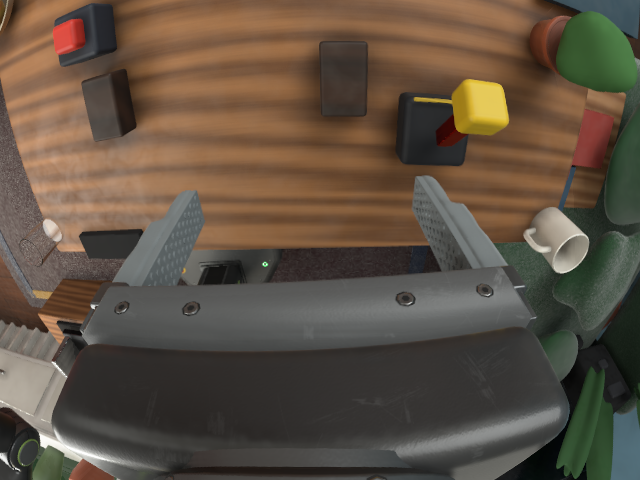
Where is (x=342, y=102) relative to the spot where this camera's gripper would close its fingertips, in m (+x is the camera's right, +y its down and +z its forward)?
(0.036, -0.153, 0.223)

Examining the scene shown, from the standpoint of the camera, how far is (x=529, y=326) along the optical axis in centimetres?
8.0

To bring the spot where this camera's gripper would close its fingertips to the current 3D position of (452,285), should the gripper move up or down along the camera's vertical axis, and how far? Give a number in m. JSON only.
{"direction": "down", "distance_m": 0.032}

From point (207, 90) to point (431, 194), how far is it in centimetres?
39.9

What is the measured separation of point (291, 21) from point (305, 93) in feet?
0.35

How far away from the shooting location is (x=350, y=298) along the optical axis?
73 mm

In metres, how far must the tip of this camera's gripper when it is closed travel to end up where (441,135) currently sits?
0.28

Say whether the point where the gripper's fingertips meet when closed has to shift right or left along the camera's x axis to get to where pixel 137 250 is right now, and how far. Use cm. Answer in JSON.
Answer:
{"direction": "left", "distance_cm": 6.5}

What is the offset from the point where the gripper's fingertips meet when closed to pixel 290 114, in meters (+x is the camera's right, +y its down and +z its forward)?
(-0.035, -0.159, 0.279)

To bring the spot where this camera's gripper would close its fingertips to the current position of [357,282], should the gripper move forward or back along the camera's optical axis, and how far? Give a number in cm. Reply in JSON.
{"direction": "back", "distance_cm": 8.5}

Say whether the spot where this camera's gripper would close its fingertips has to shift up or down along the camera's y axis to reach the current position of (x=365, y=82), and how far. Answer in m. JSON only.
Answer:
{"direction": "up", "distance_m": 0.175}

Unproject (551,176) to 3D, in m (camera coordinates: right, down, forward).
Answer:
(0.429, -0.118, 0.488)

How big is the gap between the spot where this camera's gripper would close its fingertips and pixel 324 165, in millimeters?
338

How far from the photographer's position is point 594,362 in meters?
1.21

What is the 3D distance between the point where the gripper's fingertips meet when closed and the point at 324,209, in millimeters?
371

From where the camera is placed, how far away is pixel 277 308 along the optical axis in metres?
0.07

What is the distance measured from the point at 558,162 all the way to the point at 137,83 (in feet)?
2.37

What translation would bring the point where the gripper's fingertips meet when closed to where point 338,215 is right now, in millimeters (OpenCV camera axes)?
(38, -20, 376)

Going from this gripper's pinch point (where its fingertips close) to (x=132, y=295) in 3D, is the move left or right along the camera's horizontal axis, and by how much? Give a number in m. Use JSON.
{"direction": "left", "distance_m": 0.043}

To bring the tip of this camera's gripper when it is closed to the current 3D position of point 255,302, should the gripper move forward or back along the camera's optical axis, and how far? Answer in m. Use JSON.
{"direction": "back", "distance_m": 0.089}
